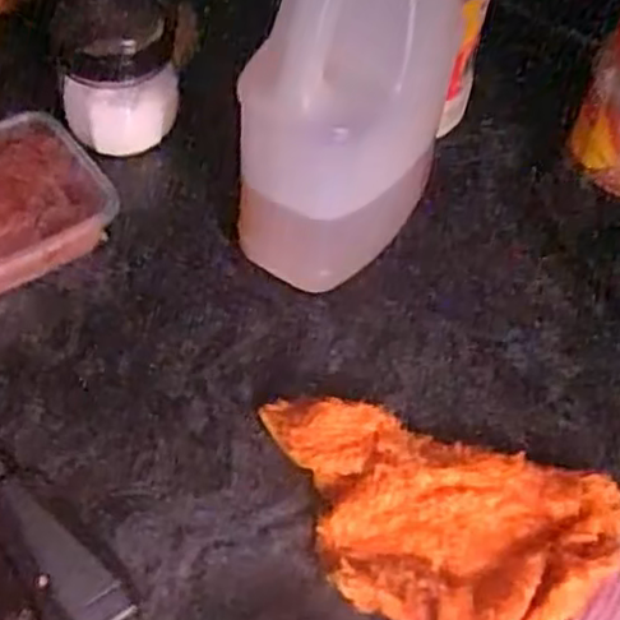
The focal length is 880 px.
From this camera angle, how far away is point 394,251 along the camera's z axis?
0.57m

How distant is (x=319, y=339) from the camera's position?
0.52 metres

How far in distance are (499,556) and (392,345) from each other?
0.14 m

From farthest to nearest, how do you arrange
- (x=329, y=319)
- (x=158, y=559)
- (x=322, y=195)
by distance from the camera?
(x=329, y=319) → (x=322, y=195) → (x=158, y=559)

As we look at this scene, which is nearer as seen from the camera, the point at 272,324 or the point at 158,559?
the point at 158,559

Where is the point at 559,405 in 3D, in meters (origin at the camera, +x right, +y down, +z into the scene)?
(0.137, 0.053, 0.504)

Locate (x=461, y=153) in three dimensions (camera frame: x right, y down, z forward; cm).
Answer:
(10.3, -10.7, 61.6)

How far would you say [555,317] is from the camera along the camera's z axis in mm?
544

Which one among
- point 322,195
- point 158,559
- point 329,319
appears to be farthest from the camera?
point 329,319

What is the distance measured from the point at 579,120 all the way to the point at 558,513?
24.5 cm

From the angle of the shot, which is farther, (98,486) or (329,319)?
(329,319)

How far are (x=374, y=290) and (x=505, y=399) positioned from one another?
104mm

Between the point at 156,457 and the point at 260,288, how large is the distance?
0.13m

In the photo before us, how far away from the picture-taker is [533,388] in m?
0.51

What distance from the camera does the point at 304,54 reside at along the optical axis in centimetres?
42.3

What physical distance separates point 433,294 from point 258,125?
0.16m

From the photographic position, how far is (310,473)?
464 millimetres

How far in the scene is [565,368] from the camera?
1.713ft

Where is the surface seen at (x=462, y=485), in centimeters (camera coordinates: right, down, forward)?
(7.6, 8.9, 45.6)

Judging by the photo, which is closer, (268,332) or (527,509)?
(527,509)

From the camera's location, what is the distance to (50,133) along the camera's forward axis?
1.796 ft

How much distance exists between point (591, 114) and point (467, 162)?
0.09m

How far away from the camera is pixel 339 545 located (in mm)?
442
